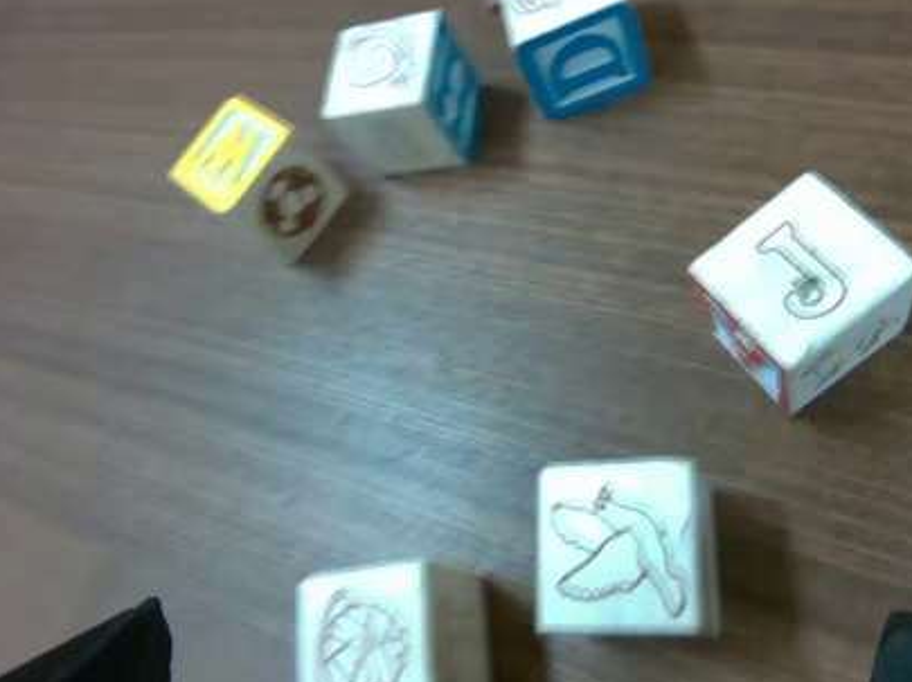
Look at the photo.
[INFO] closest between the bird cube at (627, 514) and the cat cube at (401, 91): the bird cube
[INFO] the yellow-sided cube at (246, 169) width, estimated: 2.8 cm
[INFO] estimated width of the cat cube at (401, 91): 4.3 cm
